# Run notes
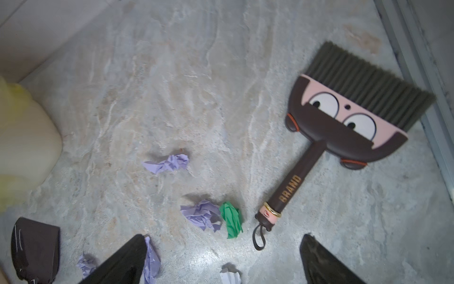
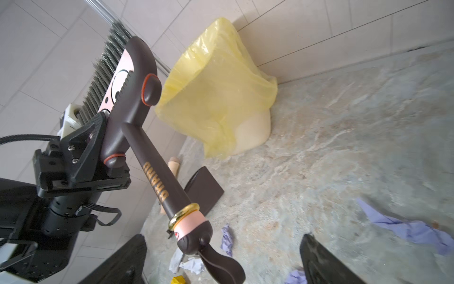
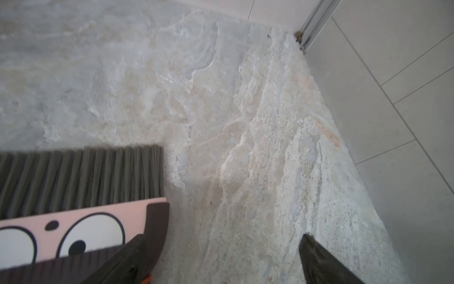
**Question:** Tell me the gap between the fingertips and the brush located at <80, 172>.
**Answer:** Approximately 5.4 in.

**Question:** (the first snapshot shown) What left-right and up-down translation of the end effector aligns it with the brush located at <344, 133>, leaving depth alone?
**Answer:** Right 6.9 in; up 0.5 in.

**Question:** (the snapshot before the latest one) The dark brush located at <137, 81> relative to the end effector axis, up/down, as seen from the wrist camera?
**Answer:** Up 2.9 in.

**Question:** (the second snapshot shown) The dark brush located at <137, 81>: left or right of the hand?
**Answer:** Left.

